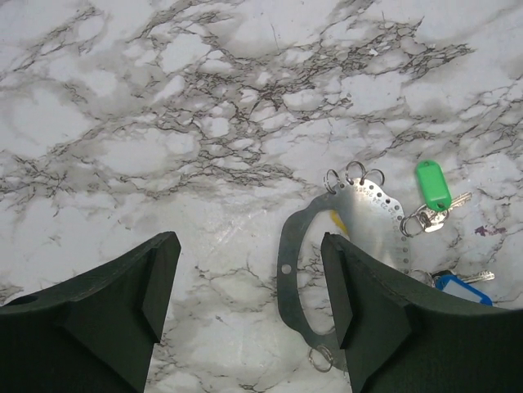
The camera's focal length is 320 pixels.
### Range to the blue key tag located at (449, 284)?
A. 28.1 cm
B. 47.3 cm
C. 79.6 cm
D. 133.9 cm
A. 28.1 cm

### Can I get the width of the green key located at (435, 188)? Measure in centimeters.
2.3 cm.

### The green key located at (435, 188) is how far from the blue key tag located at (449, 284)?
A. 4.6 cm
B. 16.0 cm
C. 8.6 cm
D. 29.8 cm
C. 8.6 cm

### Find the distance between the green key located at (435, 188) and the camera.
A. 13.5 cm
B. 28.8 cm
B. 28.8 cm

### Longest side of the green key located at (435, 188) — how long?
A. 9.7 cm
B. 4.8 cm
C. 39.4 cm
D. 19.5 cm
B. 4.8 cm

